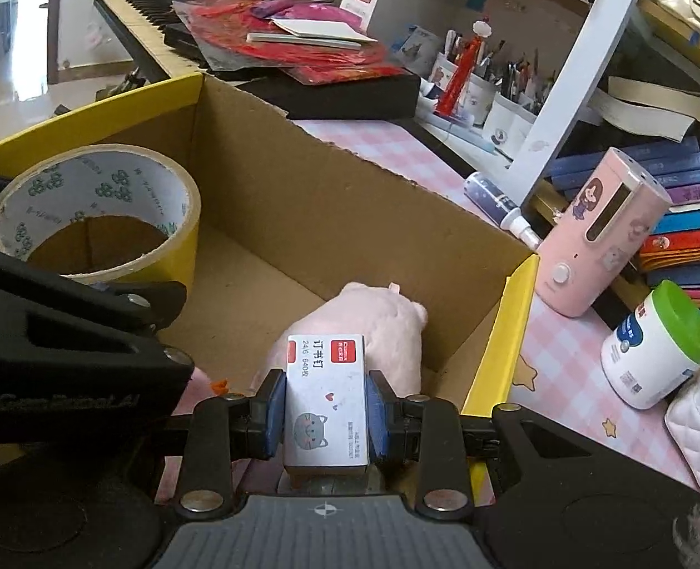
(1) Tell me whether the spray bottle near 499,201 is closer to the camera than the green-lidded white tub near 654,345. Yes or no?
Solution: no
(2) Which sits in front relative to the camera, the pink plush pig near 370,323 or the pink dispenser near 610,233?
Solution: the pink plush pig
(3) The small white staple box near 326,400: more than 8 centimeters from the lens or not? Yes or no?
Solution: yes
